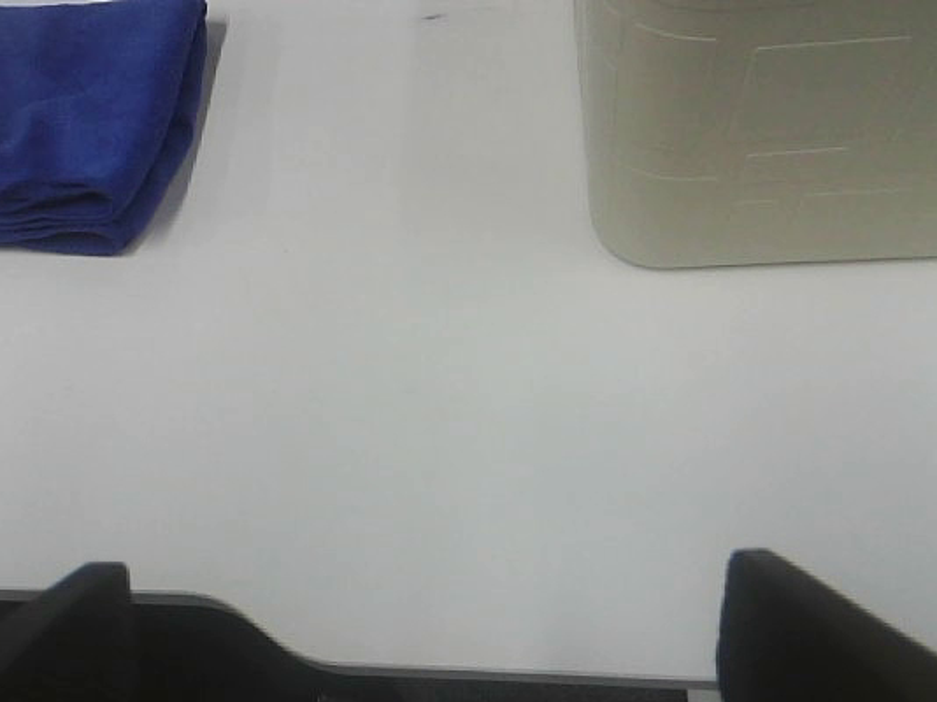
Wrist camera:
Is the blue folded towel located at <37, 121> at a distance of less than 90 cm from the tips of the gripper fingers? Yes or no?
yes

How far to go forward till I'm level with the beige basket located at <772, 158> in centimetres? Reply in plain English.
It's 21.3 cm.

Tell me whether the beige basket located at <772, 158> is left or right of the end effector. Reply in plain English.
From what I can see, right.

